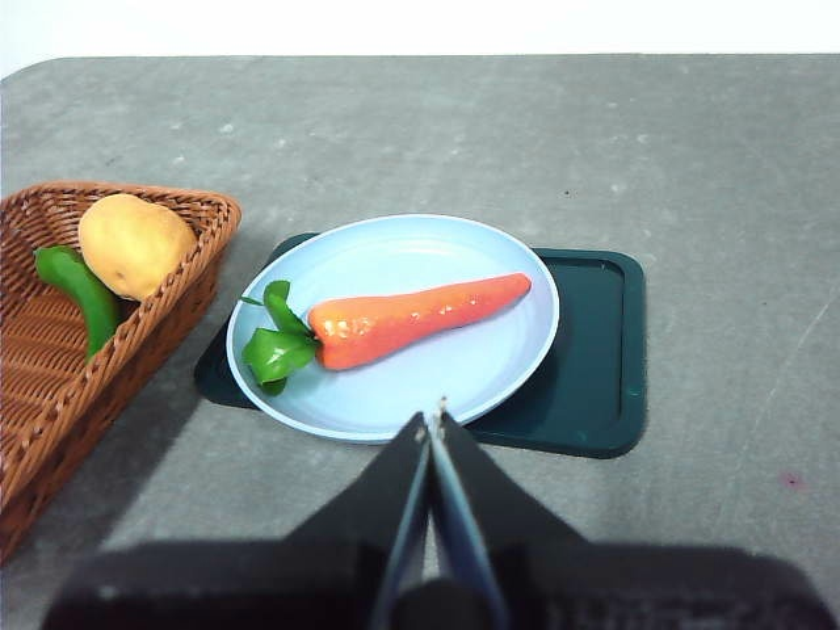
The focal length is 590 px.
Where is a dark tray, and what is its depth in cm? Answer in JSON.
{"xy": [599, 355], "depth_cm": 35.0}
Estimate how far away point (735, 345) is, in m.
0.349
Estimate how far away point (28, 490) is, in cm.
29.3
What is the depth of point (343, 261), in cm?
41.6
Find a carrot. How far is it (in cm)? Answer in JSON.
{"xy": [407, 316], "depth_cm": 34.3}
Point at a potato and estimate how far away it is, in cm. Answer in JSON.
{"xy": [133, 244], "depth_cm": 37.2}
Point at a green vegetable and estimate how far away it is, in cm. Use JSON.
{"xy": [82, 301], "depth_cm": 37.8}
